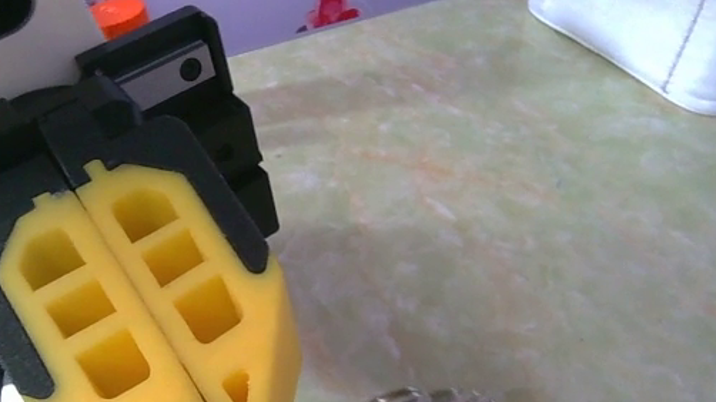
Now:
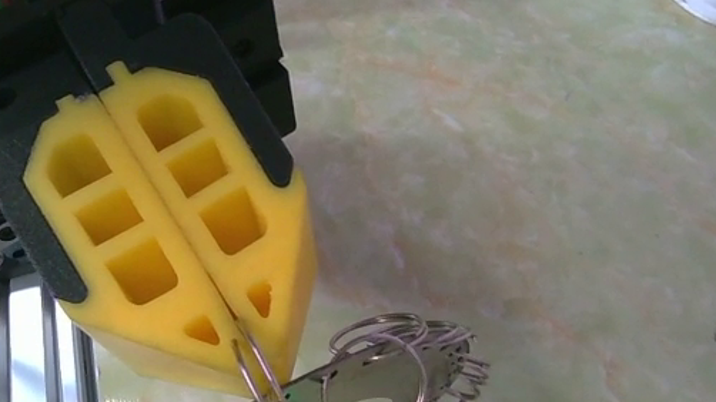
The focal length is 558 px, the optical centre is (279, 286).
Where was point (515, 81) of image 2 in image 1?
[506, 170]
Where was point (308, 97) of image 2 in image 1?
[305, 189]
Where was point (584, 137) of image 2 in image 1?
[577, 222]
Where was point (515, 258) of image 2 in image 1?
[514, 346]
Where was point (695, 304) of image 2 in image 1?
[707, 392]
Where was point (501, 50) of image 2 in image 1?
[491, 141]
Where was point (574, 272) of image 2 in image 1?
[575, 360]
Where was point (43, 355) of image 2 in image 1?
out of view
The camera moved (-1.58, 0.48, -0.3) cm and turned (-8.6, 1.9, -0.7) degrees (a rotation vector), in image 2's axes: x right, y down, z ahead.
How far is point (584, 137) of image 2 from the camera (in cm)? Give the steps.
Match in image 1: (577, 222)
Lens distortion: small
Corrected for the turn = (577, 222) rotated by (8.6, -1.9, 0.7) degrees = (563, 141)
Shift in x = 563 − 584 = -21 px
Pixels from centre = 563 − 279 = 284 px
Depth = (focal length × move right − pixels from centre × move ahead) ÷ shift = (558 × (-1.58) − 284 × (-0.3)) ÷ (-21) = (-881.64 − (-85.2)) ÷ (-21) = -796.44 ÷ (-21) = 37.9 cm
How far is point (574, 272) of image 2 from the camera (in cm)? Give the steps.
Match in image 1: (575, 360)
Lens distortion: small
Corrected for the turn = (575, 360) rotated by (8.6, -1.9, 0.7) degrees = (549, 279)
Shift in x = 549 − 574 = -25 px
Pixels from centre = 549 − 279 = 270 px
Depth = (focal length × move right − pixels from centre × move ahead) ÷ shift = (558 × (-1.58) − 270 × (-0.3)) ÷ (-25) = (-881.64 − (-81)) ÷ (-25) = -800.64 ÷ (-25) = 32.0 cm
